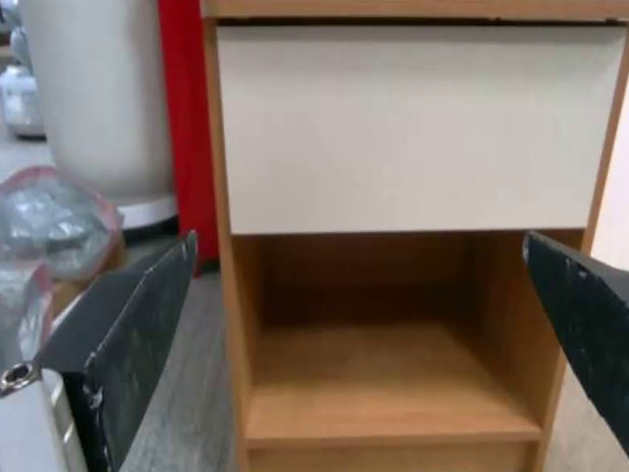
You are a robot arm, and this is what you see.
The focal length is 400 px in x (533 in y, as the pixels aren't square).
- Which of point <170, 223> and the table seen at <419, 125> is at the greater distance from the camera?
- Point <170, 223>, by depth.
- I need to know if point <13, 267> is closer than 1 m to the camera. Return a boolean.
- True
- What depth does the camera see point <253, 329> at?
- Somewhere near 0.555 m.
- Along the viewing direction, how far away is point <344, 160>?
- Its depth is about 0.370 m.
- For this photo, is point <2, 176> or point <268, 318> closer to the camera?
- It's point <268, 318>.
